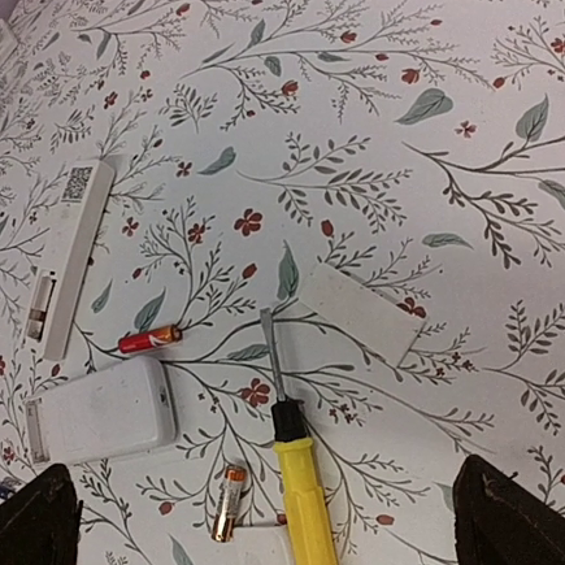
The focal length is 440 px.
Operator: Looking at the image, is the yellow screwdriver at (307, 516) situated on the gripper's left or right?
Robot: right
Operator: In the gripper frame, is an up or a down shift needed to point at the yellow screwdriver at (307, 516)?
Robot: down
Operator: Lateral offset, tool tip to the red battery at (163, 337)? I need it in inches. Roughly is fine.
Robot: left by 2 in
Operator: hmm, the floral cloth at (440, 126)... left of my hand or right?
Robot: right
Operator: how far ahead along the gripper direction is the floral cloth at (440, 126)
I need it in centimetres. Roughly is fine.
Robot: 17 cm
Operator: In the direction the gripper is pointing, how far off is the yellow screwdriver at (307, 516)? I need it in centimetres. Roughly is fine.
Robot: 5 cm
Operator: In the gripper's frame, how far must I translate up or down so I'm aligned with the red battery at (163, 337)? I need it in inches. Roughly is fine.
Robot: down by 2 in
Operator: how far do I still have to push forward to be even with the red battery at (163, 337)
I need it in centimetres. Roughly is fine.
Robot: 14 cm
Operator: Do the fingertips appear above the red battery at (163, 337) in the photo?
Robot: no
